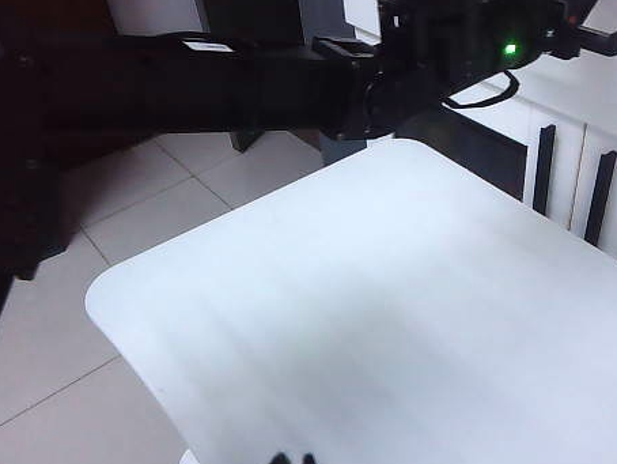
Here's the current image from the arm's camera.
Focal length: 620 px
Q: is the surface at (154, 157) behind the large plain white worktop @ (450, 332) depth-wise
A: Yes.
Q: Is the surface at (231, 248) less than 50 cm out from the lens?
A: No.
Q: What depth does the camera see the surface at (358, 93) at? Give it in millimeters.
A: 417 mm.
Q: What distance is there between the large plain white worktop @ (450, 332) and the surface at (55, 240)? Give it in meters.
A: 1.870 m.
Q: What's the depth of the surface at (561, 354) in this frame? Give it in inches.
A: 21.6 in.
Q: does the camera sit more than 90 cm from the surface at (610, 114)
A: No.
